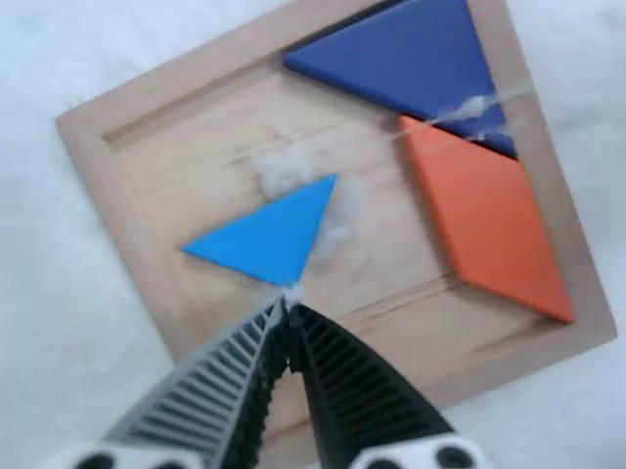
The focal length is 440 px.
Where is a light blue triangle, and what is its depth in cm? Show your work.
Position in the image: (269, 235)
Opposite edges: (257, 209), (294, 284)
Size in the image = sqrt((294 - 257)^2 + (284 - 209)^2) = 84 px
True size: about 2.4 cm
Depth = focal length * true size / size in the image = 440 * 2.4 / 84 = 12.6 cm
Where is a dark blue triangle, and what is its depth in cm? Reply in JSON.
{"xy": [406, 54], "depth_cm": 11.5}
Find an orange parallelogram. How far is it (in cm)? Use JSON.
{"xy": [484, 220], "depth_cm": 11.9}
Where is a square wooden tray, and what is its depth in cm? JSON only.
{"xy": [94, 126], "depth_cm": 12.0}
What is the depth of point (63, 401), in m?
0.138
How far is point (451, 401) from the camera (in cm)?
13.4
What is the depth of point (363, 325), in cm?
13.2
